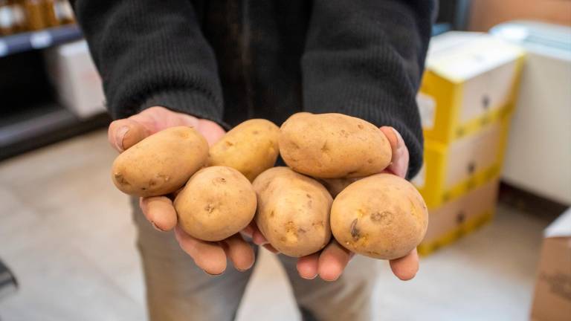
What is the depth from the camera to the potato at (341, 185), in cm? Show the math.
Edge pixels: (319, 180), (360, 178)
Physical size parallel to the image plane ≈ 5.5 cm
Size in the image = sqrt((360 - 319)^2 + (180 - 178)^2) = 41 px
Focal length ≈ 540 px
Distance from the camera = focal length * physical size / size in the image = 540 * 5.5 / 41 = 72.4 cm
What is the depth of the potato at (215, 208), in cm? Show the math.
Edge pixels: (174, 203), (257, 203)
Physical size parallel to the image plane ≈ 9.5 cm
Size in the image = 257 - 174 = 83 px
Distance from the camera = focal length * physical size / size in the image = 540 * 9.5 / 83 = 61.8 cm
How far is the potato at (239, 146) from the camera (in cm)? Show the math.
Edge pixels: (209, 152), (279, 152)
Physical size parallel to the image plane ≈ 9.5 cm
Size in the image = 279 - 209 = 70 px
Distance from the camera = focal length * physical size / size in the image = 540 * 9.5 / 70 = 73.3 cm
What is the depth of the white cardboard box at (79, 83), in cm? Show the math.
Edge pixels: (62, 44), (90, 116)
Physical size parallel to the image plane ≈ 34.2 cm
Size in the image = sqrt((90 - 62)^2 + (116 - 44)^2) = 77 px
Distance from the camera = focal length * physical size / size in the image = 540 * 34.2 / 77 = 239.8 cm
